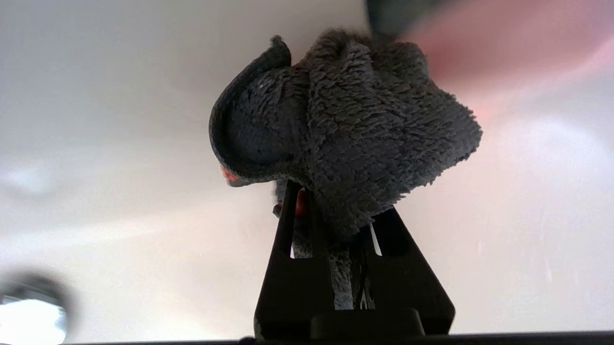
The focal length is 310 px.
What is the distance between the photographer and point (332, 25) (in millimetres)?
192

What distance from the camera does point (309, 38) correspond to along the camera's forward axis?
0.190 m

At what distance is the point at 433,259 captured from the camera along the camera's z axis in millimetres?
259

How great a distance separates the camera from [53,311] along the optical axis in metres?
0.254

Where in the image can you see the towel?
[345, 124]

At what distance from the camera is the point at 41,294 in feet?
0.831

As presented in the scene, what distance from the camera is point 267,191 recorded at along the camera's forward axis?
246mm

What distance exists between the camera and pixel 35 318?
9.96 inches
